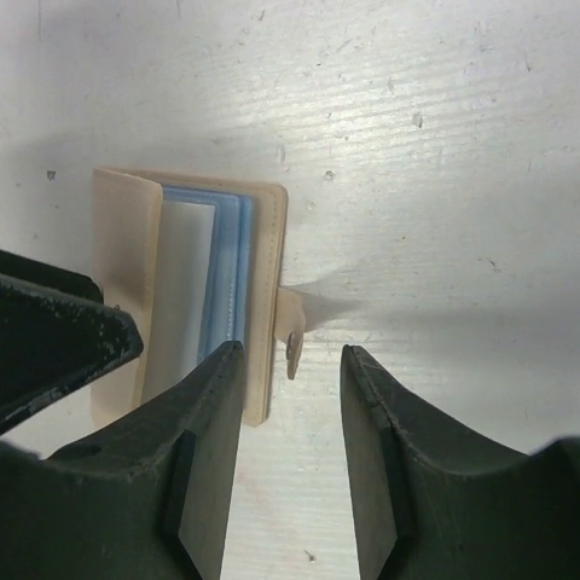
Projected onto the approach axis, the distance from the fingertips to the tan card holder at column 128, row 204 comes to eight centimetres.
The off-center distance of the tan card holder at column 128, row 204 from the gripper centerline is seven centimetres to the left.
